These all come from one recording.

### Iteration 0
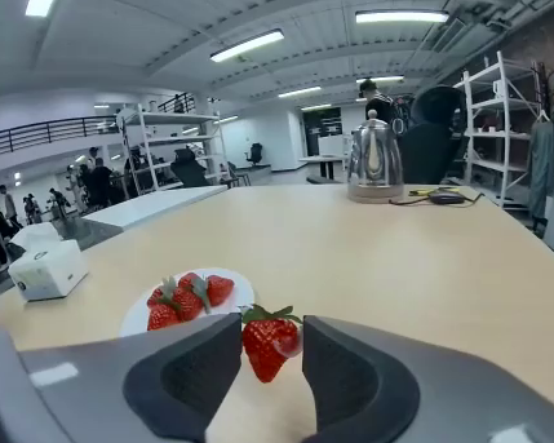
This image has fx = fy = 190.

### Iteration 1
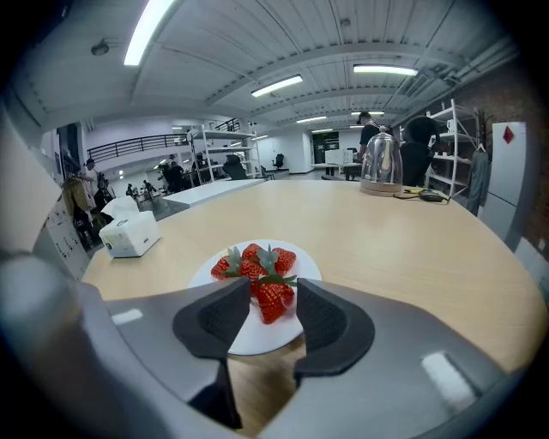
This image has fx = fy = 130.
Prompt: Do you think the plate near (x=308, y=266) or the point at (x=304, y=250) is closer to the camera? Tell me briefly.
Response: The plate near (x=308, y=266).

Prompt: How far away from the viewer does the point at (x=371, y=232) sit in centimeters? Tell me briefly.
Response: 20 centimeters or so.

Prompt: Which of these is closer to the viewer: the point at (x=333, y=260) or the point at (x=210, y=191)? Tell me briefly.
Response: Looks like the point at (x=333, y=260).

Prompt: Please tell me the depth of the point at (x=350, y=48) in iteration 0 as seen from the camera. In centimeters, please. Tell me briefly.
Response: I'd estimate 292 centimeters.

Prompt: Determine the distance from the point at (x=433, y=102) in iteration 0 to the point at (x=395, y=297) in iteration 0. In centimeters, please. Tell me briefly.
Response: That's roughly 73 centimeters.

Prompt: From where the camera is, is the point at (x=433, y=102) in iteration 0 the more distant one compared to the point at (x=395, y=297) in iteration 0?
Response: Yes.

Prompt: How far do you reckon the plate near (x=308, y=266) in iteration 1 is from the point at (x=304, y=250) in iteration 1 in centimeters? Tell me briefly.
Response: 5 centimeters or so.

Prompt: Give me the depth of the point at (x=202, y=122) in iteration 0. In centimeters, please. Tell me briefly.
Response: 391 centimeters or so.

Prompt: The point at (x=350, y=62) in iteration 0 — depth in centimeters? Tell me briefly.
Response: I'd say 359 centimeters.

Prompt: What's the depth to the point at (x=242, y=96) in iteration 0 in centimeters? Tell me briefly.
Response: Looks like 483 centimeters.

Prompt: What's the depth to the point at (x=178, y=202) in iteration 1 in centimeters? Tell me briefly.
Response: Estimated at 67 centimeters.

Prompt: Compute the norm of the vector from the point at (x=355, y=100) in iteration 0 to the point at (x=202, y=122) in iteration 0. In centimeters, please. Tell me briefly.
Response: Just about 394 centimeters.

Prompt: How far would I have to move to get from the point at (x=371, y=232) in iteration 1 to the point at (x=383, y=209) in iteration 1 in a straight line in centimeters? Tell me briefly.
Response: Around 13 centimeters.

